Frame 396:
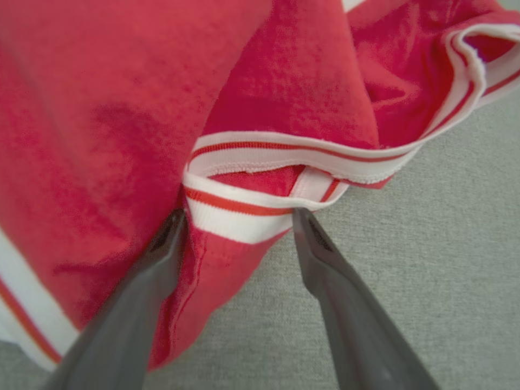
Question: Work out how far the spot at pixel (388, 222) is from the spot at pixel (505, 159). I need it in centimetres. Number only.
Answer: 13.6

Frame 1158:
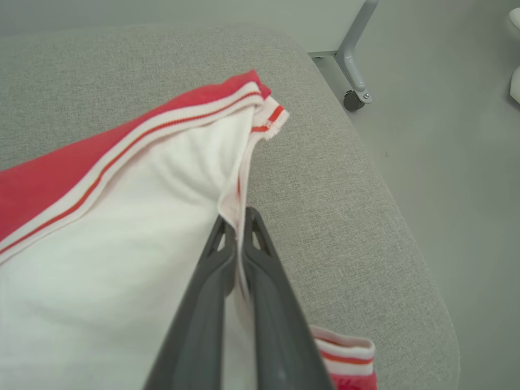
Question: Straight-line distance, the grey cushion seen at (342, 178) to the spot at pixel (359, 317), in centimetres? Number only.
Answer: 12.7

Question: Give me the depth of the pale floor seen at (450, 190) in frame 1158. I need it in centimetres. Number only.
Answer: 69.2

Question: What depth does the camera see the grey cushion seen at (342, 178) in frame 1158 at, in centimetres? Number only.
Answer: 27.8

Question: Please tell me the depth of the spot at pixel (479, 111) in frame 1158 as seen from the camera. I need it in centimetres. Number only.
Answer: 85.7

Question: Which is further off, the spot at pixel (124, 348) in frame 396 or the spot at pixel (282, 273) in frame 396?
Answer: spot at pixel (282, 273) in frame 396

